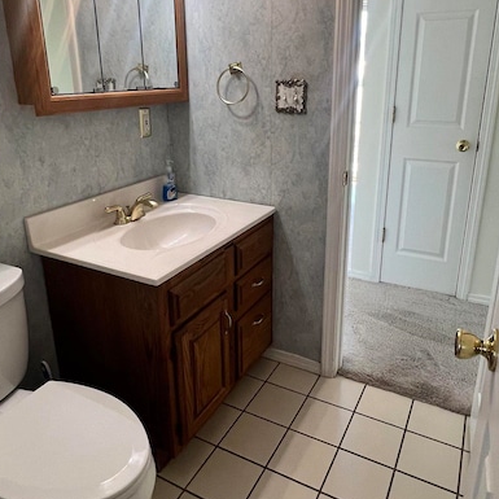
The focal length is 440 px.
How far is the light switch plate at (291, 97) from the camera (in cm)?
176.5
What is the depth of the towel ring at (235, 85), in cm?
184.8
